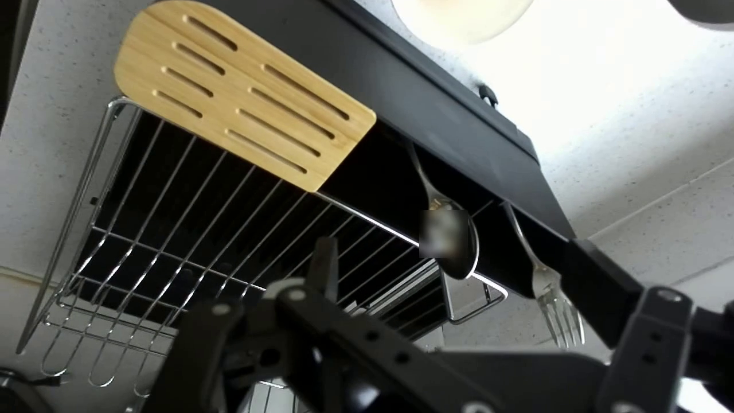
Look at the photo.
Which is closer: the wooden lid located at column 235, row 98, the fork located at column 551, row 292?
The wooden lid

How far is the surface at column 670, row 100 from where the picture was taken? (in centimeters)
Around 41.5 cm

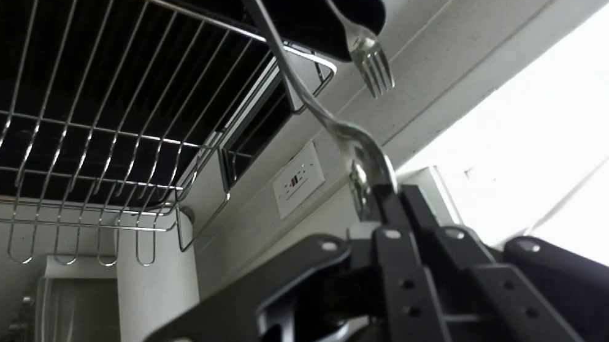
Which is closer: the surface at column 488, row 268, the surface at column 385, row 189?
The surface at column 488, row 268

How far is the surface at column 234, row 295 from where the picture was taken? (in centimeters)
Around 10.0 cm

